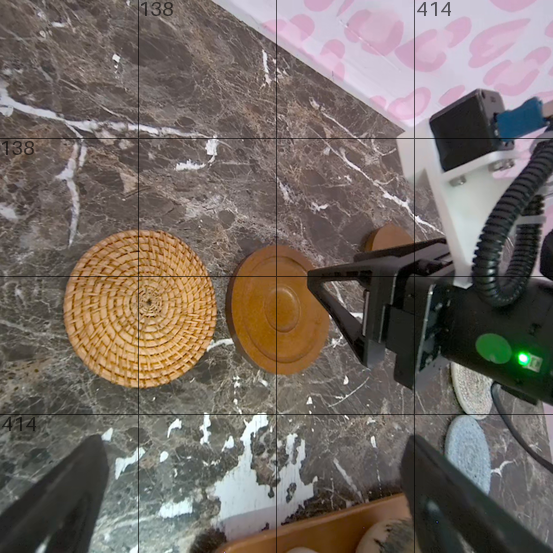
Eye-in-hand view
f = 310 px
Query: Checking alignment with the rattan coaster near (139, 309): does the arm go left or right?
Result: left
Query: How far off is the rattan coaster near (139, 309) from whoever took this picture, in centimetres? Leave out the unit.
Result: 22.1
